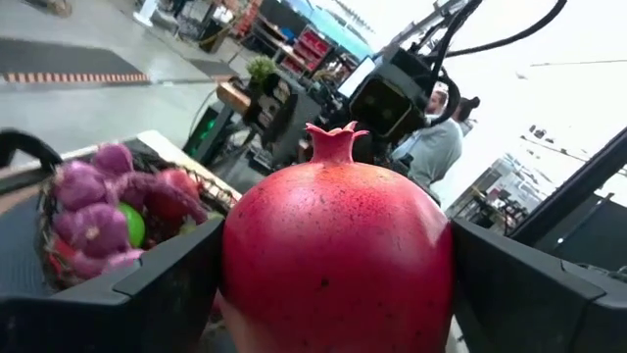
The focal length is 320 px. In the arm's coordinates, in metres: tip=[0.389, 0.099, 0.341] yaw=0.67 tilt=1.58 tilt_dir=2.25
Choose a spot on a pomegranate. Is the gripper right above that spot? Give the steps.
Pomegranate: at (337, 249)
Where the gripper would land: (344, 234)
Offset right in the picture ~ -0.010 m
Offset up in the picture ~ -0.027 m
Picture right, in the arm's axes = (cos(yaw), sin(yaw)) = (cos(0.67), sin(0.67)) = (0.784, 0.621)
Picture up, in the arm's axes = (-sin(yaw), cos(yaw)) = (-0.621, 0.784)
Move = offset right * picture right + offset up * picture up = -0.010 * (0.784, 0.621) + (-0.027) * (-0.621, 0.784) = (0.009, -0.027) m
Target = tip + move = (0.389, 0.099) + (0.009, -0.027) = (0.398, 0.072) m
Length of the move = sqrt(0.009**2 + (-0.027)**2) = 0.028 m
Lined up (within 0.02 m)? 0.028 >= 0.02, so no
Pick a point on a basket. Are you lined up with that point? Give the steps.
Basket: at (47, 218)
Where the gripper would land: (344, 234)
Offset right in the picture ~ -0.183 m
Offset up in the picture ~ 0.196 m
Picture right, in the arm's axes = (cos(yaw), sin(yaw)) = (cos(0.67), sin(0.67)) = (0.784, 0.621)
Picture up, in the arm's axes = (-sin(yaw), cos(yaw)) = (-0.621, 0.784)
Move = offset right * picture right + offset up * picture up = -0.183 * (0.784, 0.621) + 0.196 * (-0.621, 0.784) = (-0.265, 0.040) m
Target = tip + move = (0.389, 0.099) + (-0.265, 0.040) = (0.124, 0.139) m
Length of the move = sqrt((-0.265)**2 + 0.040**2) = 0.268 m
Lined up (within 0.02 m)? 0.268 >= 0.02, so no
